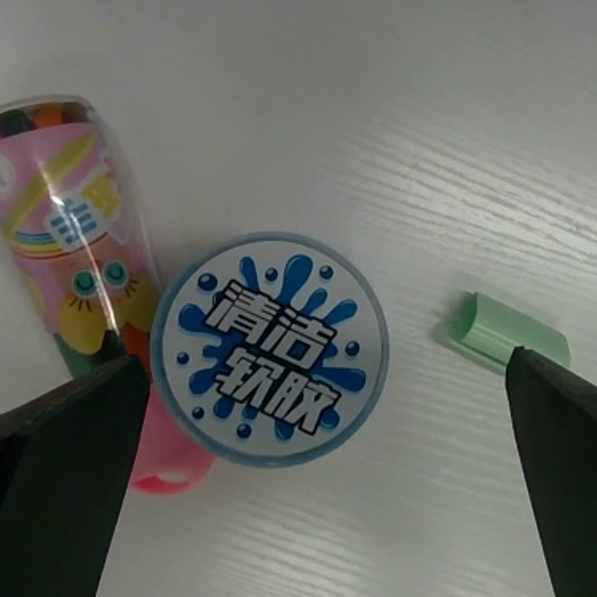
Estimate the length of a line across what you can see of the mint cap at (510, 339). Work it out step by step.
Physical size ≈ 4.5 cm
Edge pixels: (455, 314), (570, 366)
Size in the image = √((570 - 455)² + (366 - 314)²) = 126 px
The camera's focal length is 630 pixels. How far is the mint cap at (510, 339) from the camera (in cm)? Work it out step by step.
Depth = focal length × physical size / size in the image = 630 × 4.5 / 126 = 22.5 cm
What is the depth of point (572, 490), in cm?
10.8
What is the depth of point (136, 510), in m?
0.23
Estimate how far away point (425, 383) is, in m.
0.24
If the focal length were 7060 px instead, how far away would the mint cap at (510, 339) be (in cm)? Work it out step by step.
Depth = focal length × physical size / size in the image = 7060 × 4.5 / 126 = 252.1 cm
